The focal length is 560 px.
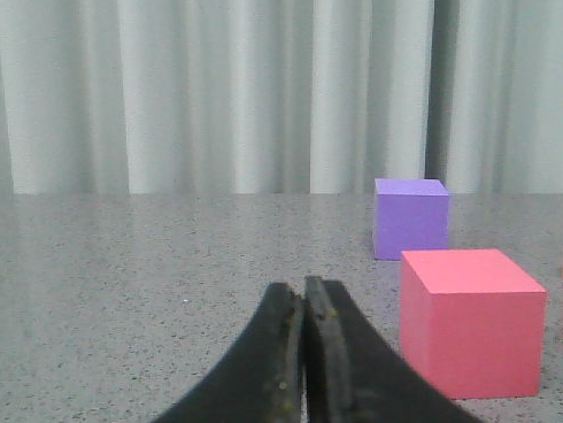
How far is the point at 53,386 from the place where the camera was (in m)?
0.32

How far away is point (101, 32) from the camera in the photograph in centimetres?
69.8

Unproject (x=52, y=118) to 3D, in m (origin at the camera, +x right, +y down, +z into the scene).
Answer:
(-0.286, -0.116, 0.715)

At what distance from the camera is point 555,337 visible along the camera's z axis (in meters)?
0.36

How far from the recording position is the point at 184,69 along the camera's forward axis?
2.333 feet

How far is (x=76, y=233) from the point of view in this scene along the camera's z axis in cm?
57.2

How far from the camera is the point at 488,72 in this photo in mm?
682

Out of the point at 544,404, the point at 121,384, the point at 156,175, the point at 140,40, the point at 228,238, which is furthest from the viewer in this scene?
the point at 156,175

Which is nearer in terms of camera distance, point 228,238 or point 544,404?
point 544,404

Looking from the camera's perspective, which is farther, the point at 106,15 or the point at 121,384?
the point at 106,15

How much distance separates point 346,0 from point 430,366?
0.49 metres

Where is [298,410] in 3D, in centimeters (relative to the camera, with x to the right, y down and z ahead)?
(0.2, 2.7, 7.9)

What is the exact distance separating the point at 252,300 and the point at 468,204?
0.35m

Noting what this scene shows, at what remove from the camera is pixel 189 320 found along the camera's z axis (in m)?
0.39

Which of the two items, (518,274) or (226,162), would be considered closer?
(518,274)

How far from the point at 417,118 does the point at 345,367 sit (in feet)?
2.13

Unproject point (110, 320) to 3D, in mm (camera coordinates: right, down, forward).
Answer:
(-116, 74, 393)

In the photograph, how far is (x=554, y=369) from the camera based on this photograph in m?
0.32

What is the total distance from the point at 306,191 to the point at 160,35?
266 mm

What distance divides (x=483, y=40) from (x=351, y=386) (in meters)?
0.68

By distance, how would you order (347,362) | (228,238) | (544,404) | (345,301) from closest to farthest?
(347,362) → (345,301) → (544,404) → (228,238)

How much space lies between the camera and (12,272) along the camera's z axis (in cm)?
47.8

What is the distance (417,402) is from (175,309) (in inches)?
13.80
